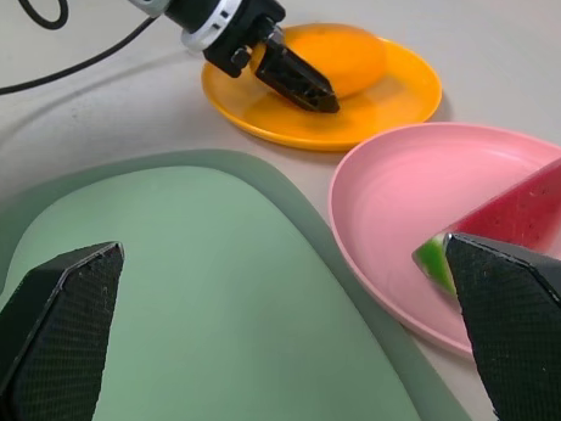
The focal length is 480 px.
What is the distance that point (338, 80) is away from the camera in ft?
1.387

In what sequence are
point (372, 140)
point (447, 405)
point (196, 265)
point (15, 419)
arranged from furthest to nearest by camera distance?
point (372, 140)
point (196, 265)
point (447, 405)
point (15, 419)

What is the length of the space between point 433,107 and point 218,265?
0.740ft

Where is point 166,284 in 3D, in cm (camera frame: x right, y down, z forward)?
(-6.2, 4.0, 25.6)

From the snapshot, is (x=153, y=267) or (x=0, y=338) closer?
(x=0, y=338)

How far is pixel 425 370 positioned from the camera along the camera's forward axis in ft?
0.754

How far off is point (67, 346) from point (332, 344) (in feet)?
0.597

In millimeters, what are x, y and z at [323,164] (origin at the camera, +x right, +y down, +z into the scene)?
(29, -32, 344)

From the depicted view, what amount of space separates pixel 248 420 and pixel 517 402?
15.0 cm

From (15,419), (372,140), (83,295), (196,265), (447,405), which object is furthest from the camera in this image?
(372,140)

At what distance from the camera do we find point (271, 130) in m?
0.372

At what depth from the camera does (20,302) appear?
6.6 centimetres

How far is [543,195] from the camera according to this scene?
273 mm

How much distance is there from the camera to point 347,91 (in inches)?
16.21

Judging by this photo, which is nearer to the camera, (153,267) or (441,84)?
(153,267)

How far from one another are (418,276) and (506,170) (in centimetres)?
12.4

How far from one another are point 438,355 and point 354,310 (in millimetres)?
45

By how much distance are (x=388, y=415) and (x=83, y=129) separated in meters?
0.297

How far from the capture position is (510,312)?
0.082 meters

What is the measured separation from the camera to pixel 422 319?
24.6 centimetres

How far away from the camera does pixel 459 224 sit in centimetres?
24.5

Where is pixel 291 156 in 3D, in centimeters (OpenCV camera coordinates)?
(0.7, -3.9, 35.0)

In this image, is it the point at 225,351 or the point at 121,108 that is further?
the point at 121,108
